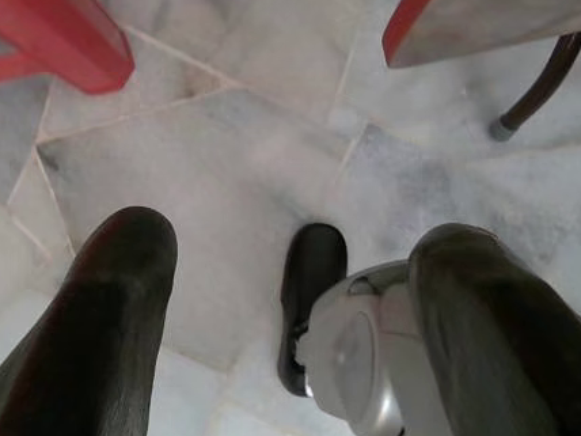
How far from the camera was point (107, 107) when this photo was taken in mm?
630

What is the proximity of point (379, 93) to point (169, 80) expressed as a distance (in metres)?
0.24

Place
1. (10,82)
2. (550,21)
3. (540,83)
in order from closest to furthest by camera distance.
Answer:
(550,21) < (540,83) < (10,82)

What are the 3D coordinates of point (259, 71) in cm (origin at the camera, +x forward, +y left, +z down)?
(64.3, 3.6, -17.0)

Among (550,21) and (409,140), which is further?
(409,140)

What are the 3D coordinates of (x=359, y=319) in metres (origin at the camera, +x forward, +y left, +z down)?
(0.299, -0.036, 0.054)

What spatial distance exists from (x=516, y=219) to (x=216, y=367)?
396mm

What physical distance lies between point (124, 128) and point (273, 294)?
261 millimetres

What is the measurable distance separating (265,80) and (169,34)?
0.406 feet

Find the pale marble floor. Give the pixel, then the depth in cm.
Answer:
(223, 156), 64.3 cm

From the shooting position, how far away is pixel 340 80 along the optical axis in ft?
2.13

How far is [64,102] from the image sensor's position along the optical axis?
626mm

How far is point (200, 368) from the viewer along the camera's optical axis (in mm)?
646

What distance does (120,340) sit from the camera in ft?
0.22

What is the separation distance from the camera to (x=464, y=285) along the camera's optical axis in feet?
0.27

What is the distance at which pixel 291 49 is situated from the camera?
0.64 meters

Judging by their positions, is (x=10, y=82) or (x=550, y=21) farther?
(x=10, y=82)

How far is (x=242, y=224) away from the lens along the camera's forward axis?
64.7 cm
